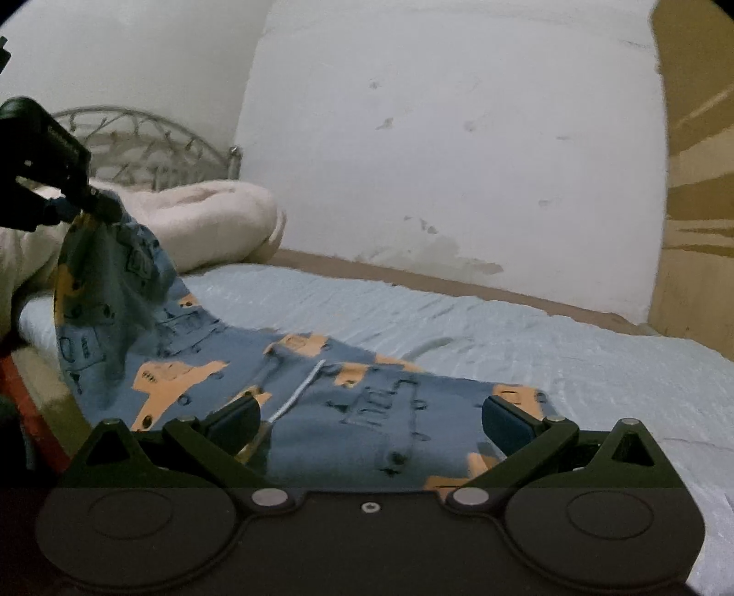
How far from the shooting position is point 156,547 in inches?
1.40

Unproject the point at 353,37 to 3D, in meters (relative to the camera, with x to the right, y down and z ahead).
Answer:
(-0.120, -1.539, 1.441)

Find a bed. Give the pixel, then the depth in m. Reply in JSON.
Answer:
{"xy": [528, 330], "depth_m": 0.500}

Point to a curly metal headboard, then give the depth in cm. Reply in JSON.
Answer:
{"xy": [152, 151], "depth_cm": 129.2}

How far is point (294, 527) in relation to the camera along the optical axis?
4.7 cm

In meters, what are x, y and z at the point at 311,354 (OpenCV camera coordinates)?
(-0.051, 0.032, 0.275)

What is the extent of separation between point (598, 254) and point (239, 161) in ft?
6.59

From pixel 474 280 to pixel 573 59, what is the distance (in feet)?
4.08

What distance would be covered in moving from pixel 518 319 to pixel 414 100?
1.36 metres

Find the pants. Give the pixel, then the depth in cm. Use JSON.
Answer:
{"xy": [285, 381], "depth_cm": 22.7}

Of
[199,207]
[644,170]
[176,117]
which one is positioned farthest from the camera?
[176,117]

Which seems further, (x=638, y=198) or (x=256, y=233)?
(x=638, y=198)

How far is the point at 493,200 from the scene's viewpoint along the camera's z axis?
4.566 feet

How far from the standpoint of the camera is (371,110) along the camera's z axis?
59.24 inches

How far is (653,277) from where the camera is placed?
3.794ft

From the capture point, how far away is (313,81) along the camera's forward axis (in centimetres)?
157.7

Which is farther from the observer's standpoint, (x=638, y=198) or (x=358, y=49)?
(x=358, y=49)

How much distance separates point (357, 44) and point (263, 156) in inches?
33.66

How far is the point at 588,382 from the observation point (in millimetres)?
327

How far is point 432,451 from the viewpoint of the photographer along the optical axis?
0.17 m
